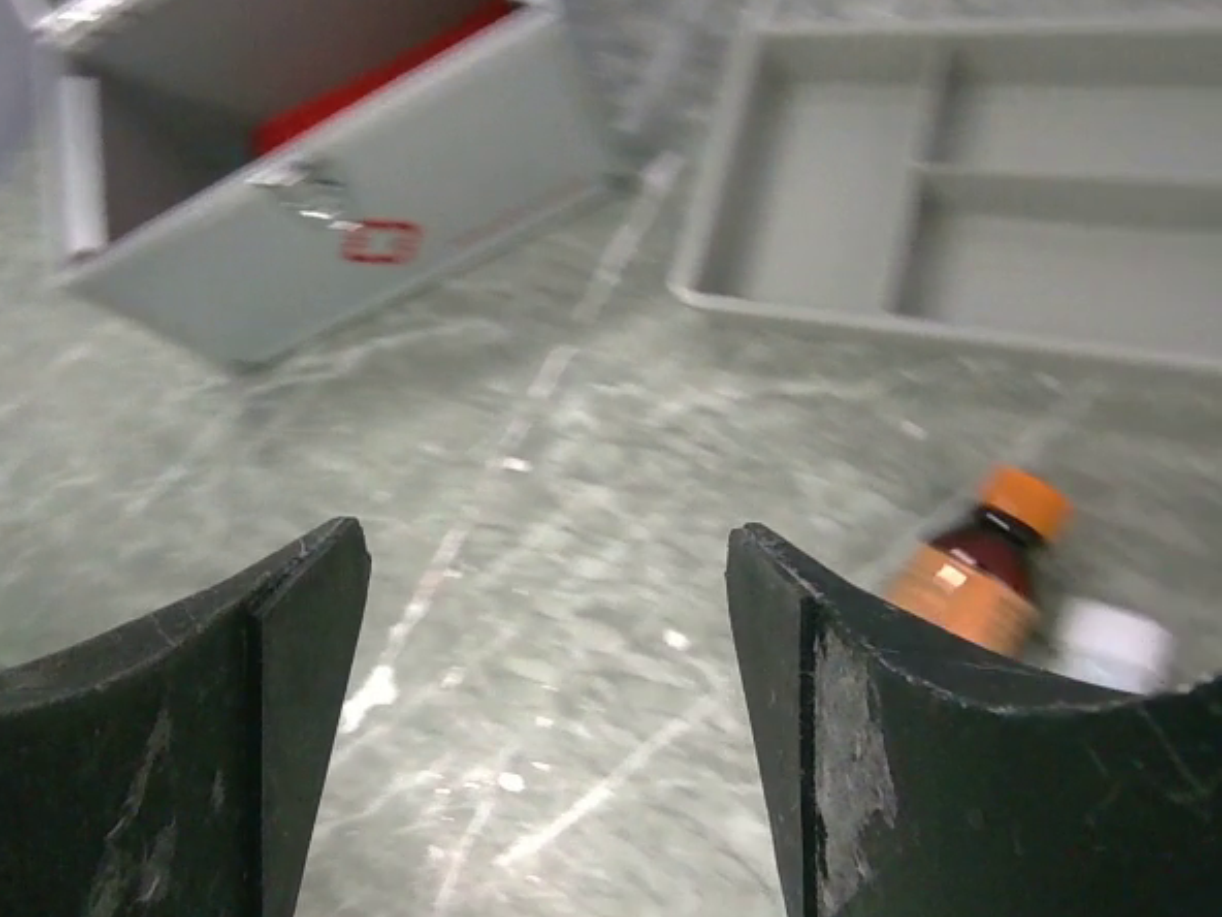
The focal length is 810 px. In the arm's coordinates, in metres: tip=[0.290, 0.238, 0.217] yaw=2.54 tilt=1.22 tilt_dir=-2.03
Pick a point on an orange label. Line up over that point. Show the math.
Orange label: pixel (948, 593)
Spot straight below the gripper: (748, 625)
Offset right in the image ≈ 0.074 m
Offset up in the image ≈ 0.005 m
Image right, in the arm's axes = (cos(yaw), sin(yaw)) = (cos(2.54), sin(2.54)) = (-0.824, 0.566)
Image up, in the arm's axes = (-sin(yaw), cos(yaw)) = (-0.566, -0.824)
Move = offset right × image right + offset up × image up = 0.074 × (-0.824, 0.566) + 0.005 × (-0.566, -0.824) = (-0.064, 0.038) m
Target = tip + move = (0.290, 0.238) + (-0.064, 0.038) = (0.226, 0.276) m
Length of the move = √((-0.064)² + 0.038²) = 0.074 m
Already lined up (within 0.02 m)? 0.074 ≥ 0.02, so no
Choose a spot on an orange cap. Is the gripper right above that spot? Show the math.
Orange cap: pixel (1012, 490)
Spot straight below the gripper: (748, 625)
Offset right in the image ≈ 0.100 m
Offset up in the image ≈ 0.041 m
Image right, in the arm's axes = (cos(yaw), sin(yaw)) = (cos(2.54), sin(2.54)) = (-0.824, 0.566)
Image up, in the arm's axes = (-sin(yaw), cos(yaw)) = (-0.566, -0.824)
Move = offset right × image right + offset up × image up = 0.100 × (-0.824, 0.566) + 0.041 × (-0.566, -0.824) = (-0.106, 0.023) m
Target = tip + move = (0.290, 0.238) + (-0.106, 0.023) = (0.184, 0.261) m
Length of the move = √((-0.106)² + 0.023²) = 0.108 m
Lined up (within 0.02 m)? 0.108 ≥ 0.02, so no
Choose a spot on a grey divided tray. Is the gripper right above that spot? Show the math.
Grey divided tray: pixel (1004, 184)
Spot straight below the gripper: (748, 625)
Offset right in the image ≈ 0.116 m
Offset up in the image ≈ 0.166 m
Image right, in the arm's axes = (cos(yaw), sin(yaw)) = (cos(2.54), sin(2.54)) = (-0.824, 0.566)
Image up, in the arm's axes = (-sin(yaw), cos(yaw)) = (-0.566, -0.824)
Move = offset right × image right + offset up × image up = 0.116 × (-0.824, 0.566) + 0.166 × (-0.566, -0.824) = (-0.190, -0.071) m
Target = tip + move = (0.290, 0.238) + (-0.190, -0.071) = (0.100, 0.167) m
Length of the move = √((-0.190)² + (-0.071)²) = 0.203 m
Lined up (within 0.02 m)? 0.203 ≥ 0.02, so no
